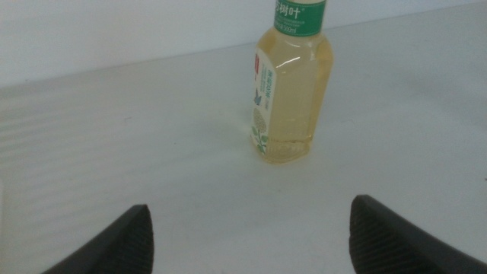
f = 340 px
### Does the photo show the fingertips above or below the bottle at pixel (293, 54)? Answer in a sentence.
In the photo, the fingertips are below the bottle at pixel (293, 54).

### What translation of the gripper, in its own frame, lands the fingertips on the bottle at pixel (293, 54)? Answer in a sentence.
I'd say 3.8 centimetres right, 3.3 centimetres up and 19.6 centimetres forward.

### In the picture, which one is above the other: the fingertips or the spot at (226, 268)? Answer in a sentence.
The fingertips appear above the spot at (226, 268) in the picture.

